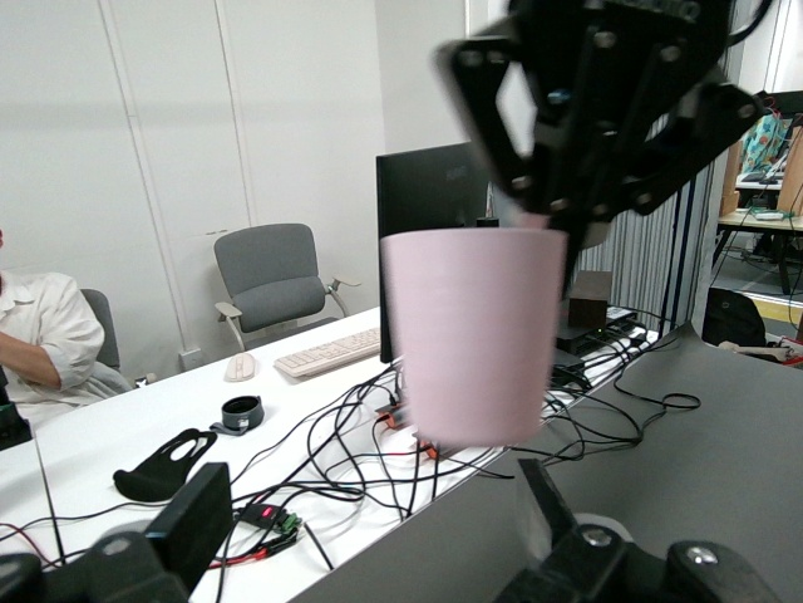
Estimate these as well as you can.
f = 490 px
Question: How wide is the pink cup where the fingers would close on it?
Answer: Best guess: 6.2 cm.

